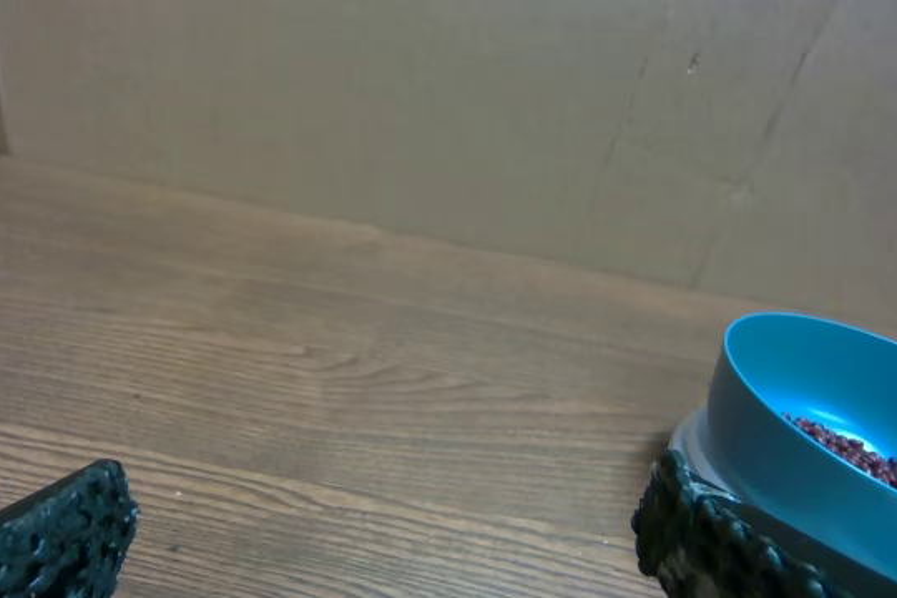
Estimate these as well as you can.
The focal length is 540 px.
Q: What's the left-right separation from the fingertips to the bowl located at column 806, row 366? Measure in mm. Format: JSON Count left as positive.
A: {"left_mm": -271}
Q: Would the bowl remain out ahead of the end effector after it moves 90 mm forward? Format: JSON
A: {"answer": true}
